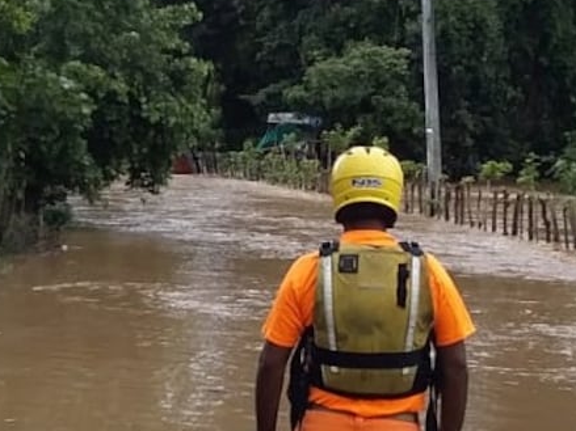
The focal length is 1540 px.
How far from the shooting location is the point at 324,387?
4251 mm

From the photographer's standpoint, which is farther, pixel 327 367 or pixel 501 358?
pixel 501 358

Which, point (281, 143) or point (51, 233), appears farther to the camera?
point (281, 143)

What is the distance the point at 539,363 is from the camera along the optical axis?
12438 millimetres

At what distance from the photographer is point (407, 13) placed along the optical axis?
44.0 m

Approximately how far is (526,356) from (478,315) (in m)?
2.95

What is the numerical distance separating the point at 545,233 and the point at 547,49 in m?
21.5

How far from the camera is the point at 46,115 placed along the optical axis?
19.9 meters

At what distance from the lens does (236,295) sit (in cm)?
1694

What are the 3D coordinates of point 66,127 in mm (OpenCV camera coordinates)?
(-3001, -1184, 20970)

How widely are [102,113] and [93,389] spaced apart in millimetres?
12827

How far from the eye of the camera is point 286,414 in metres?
9.86

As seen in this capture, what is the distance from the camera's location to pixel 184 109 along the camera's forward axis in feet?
78.5

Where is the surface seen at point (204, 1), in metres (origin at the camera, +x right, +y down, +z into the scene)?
(-2.84, -7.21, 52.60)

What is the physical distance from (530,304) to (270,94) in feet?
105

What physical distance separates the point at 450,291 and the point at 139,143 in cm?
1952

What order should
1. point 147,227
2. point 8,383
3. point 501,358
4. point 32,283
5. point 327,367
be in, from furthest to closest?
point 147,227 > point 32,283 > point 501,358 > point 8,383 > point 327,367

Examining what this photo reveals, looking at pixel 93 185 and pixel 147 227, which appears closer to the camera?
pixel 93 185

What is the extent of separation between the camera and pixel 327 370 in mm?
4227

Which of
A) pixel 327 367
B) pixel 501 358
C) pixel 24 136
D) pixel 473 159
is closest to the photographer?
pixel 327 367

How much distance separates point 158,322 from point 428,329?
1018 centimetres

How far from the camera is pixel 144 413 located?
9.78 meters

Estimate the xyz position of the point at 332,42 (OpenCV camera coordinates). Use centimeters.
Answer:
(131, -507, 4552)
